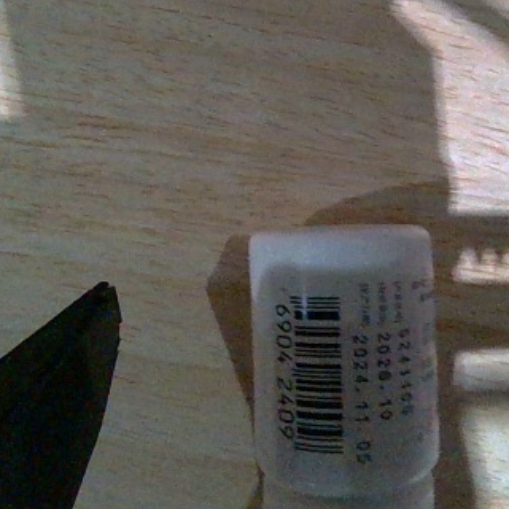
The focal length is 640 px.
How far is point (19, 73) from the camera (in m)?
0.124
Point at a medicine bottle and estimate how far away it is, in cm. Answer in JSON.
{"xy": [341, 374], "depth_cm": 8.9}
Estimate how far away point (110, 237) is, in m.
0.121
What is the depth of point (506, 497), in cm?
11.6
